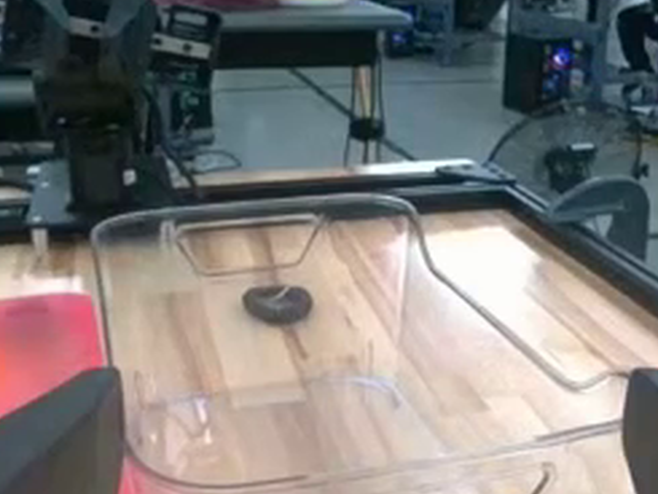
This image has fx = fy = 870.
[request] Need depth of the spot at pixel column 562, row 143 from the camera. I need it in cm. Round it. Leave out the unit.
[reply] 301
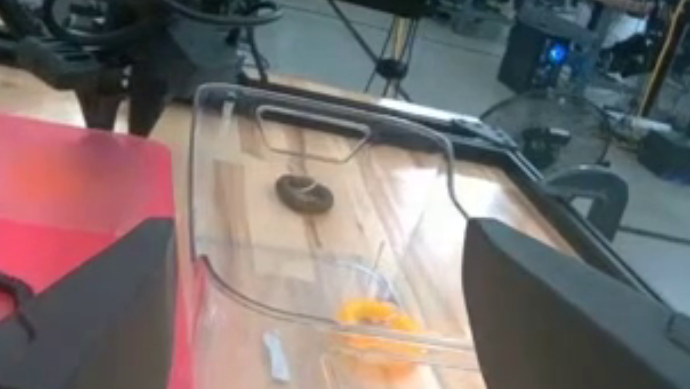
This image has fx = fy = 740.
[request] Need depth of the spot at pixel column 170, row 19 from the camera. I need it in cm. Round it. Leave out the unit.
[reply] 50
